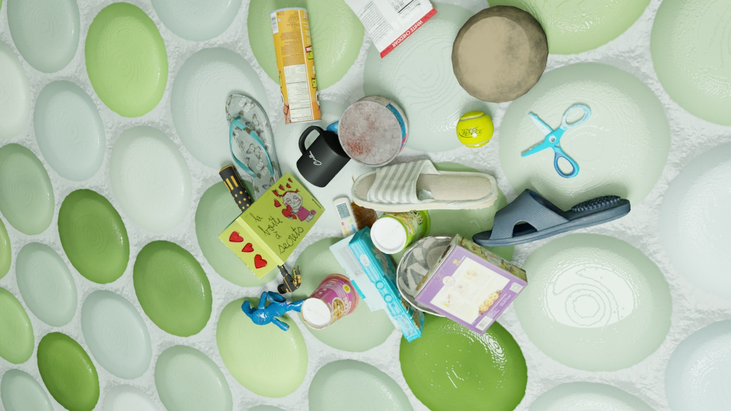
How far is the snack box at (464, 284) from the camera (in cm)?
93.1
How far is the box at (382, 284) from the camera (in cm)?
105.8
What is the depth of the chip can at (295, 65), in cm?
103.5
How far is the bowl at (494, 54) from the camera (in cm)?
88.3
